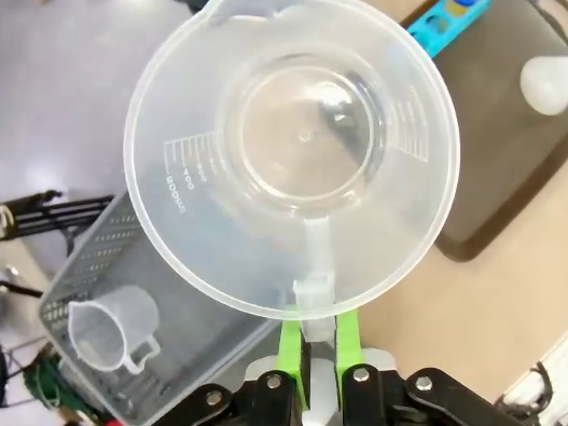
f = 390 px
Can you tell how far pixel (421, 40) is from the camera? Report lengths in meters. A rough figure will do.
Roughly 0.43 m

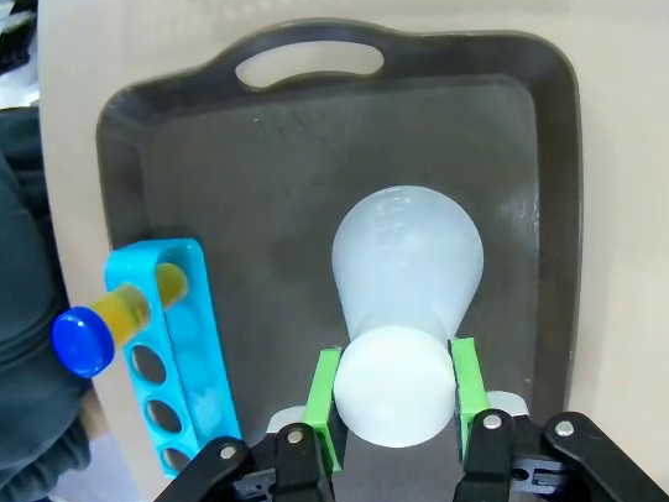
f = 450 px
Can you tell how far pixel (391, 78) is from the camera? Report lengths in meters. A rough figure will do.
Roughly 0.24 m

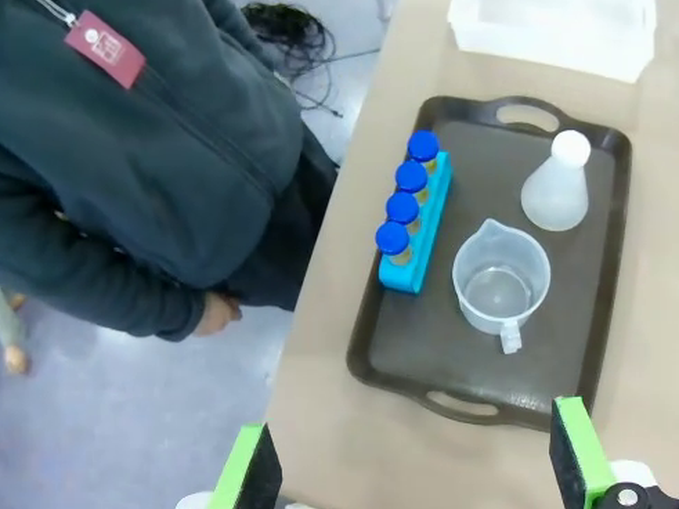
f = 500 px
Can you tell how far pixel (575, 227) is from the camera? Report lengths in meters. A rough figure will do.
Roughly 0.57 m

